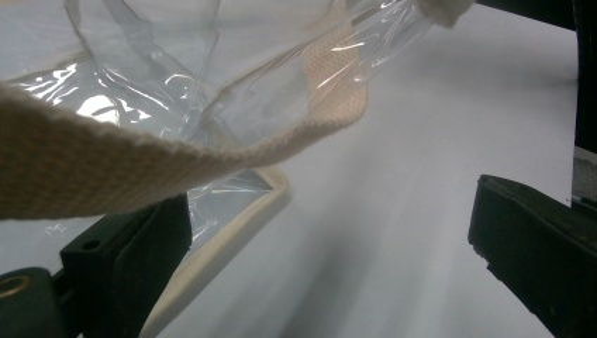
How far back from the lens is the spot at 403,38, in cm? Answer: Approximately 34.7 cm.
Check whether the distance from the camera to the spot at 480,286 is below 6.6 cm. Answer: No.
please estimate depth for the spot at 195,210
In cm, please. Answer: Approximately 16.7 cm.
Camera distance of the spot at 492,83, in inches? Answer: Approximately 12.4 in.
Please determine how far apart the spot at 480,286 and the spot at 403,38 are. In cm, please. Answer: Approximately 28.3 cm.
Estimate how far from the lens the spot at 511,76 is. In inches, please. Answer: Approximately 13.1 in.
